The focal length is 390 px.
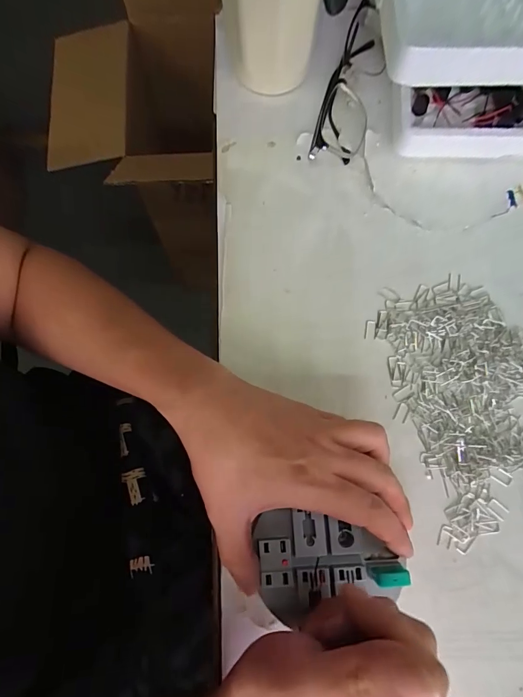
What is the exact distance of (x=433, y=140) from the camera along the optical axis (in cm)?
33.9

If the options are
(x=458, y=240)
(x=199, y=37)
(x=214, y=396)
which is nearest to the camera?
(x=214, y=396)

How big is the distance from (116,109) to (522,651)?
1.298m

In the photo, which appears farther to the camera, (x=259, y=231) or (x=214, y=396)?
(x=259, y=231)

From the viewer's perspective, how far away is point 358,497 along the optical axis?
0.218 metres

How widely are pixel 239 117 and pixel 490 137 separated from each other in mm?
226

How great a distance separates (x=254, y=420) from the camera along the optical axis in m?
0.229

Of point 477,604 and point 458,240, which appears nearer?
point 477,604

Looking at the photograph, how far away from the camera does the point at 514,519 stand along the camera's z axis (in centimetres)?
26.7

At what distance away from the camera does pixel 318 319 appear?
0.316m

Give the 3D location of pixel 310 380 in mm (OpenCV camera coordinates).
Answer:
(38, 27, 300)

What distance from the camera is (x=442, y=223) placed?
13.29 inches

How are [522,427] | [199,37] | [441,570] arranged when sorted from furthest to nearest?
[199,37] > [522,427] > [441,570]

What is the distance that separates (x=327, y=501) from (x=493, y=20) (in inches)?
13.36

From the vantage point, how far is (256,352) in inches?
12.16

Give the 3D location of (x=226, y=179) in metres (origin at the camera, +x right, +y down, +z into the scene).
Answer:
(-0.029, -0.137, 0.349)

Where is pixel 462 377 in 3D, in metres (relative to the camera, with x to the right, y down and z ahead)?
(0.151, 0.025, 0.296)

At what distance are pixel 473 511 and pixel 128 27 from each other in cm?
97.3

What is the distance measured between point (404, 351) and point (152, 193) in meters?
0.655

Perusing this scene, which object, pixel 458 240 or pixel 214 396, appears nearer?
pixel 214 396

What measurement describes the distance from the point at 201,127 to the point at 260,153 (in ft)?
2.780

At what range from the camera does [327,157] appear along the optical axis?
34.9 cm

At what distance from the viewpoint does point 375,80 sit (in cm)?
36.8
